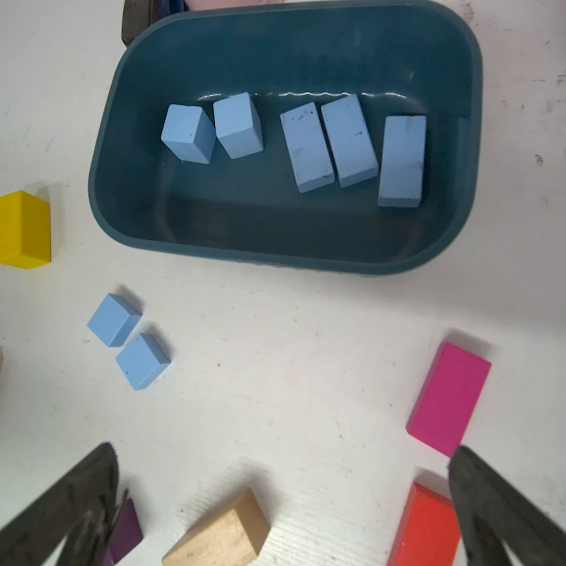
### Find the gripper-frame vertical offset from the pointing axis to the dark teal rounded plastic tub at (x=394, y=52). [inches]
You'd move 4.8 in up.

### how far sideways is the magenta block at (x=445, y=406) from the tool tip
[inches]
Should be 3.9 in to the right.

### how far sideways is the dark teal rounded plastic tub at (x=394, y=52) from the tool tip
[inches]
Should be 3.0 in to the right.

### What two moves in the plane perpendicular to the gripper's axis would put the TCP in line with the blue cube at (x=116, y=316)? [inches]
The gripper should go 5.3 in to the left and 1.9 in down.

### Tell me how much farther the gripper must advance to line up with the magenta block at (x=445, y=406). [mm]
84 mm ahead.

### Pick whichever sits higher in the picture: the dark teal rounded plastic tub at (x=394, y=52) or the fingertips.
The dark teal rounded plastic tub at (x=394, y=52) is higher in the picture.

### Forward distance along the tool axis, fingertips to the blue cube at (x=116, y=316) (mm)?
It's 153 mm.

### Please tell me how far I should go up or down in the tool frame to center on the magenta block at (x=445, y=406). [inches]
It's 2.6 in down.

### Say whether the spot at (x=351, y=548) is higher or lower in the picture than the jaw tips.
The spot at (x=351, y=548) is lower in the picture.

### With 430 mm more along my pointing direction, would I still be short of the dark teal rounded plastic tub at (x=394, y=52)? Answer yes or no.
No.

